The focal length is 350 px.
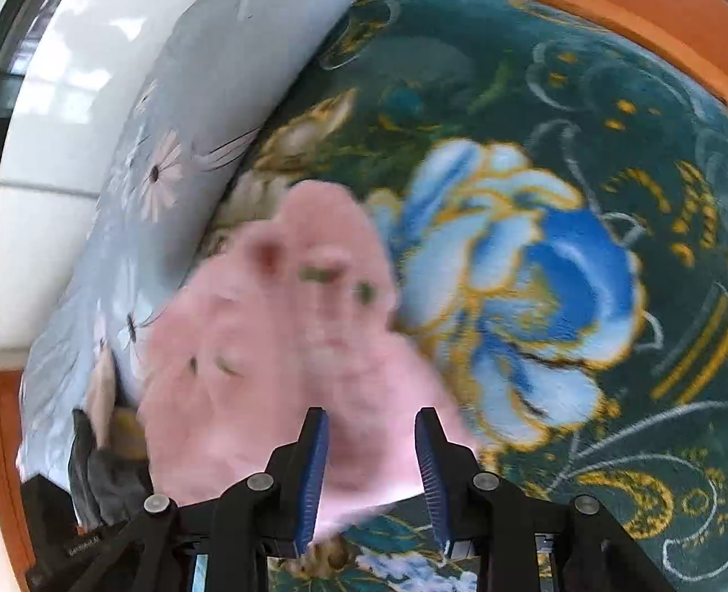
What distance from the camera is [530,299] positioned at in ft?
0.56

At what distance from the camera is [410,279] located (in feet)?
0.72

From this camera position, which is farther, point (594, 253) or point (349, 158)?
point (349, 158)

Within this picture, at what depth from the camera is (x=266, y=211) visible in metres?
0.33

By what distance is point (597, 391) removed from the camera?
0.463ft

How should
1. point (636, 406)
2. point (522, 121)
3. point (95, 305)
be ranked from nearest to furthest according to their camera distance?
point (636, 406) → point (522, 121) → point (95, 305)

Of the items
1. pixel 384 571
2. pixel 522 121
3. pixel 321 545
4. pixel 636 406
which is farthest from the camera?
pixel 321 545

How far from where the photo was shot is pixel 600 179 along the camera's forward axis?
147mm

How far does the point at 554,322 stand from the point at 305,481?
5.73 inches

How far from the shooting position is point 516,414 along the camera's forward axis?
0.17 metres

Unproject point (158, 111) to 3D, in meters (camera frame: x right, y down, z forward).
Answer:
(-0.389, -0.364, 0.506)

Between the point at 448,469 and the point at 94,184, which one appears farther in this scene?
the point at 94,184

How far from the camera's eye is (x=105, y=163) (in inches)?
42.39

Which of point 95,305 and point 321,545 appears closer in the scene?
point 321,545

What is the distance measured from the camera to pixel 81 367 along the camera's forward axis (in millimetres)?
784

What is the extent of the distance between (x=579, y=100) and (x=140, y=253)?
51.9 centimetres

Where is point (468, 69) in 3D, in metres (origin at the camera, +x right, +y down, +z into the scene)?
(0.073, -0.164, 0.200)

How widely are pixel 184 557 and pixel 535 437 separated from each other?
172mm

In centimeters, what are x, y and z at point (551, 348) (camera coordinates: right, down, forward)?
(9.8, 2.6, 16.0)

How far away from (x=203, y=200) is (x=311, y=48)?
210 millimetres

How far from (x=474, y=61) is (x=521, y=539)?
0.27 meters

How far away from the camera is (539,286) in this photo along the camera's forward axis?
168mm

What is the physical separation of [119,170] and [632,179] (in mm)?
978
